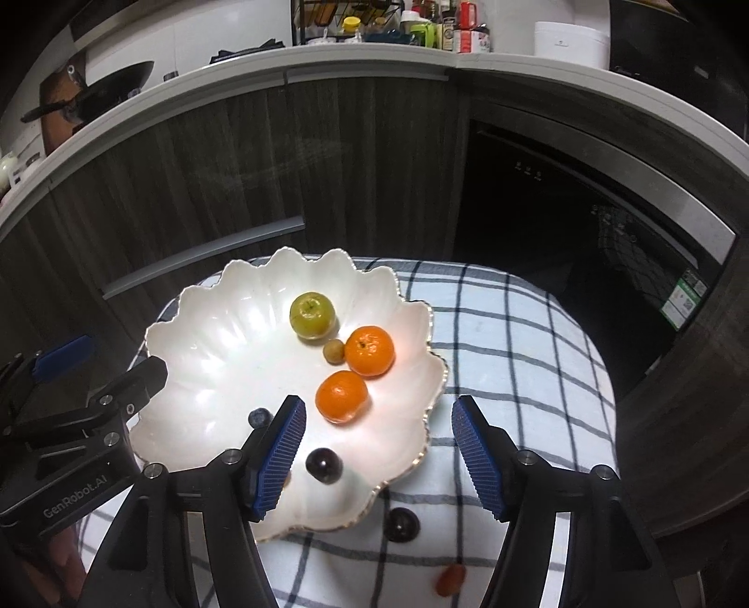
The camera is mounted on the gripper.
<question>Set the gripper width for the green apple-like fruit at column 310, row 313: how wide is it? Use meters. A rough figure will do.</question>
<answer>About 0.05 m</answer>
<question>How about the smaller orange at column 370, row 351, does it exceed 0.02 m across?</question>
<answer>Yes</answer>
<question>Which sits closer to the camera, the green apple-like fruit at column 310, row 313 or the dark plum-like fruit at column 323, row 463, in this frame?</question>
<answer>The dark plum-like fruit</answer>
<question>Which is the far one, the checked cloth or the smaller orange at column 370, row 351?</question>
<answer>The checked cloth</answer>
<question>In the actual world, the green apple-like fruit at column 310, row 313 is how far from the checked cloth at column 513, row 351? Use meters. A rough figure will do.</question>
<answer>About 0.22 m</answer>
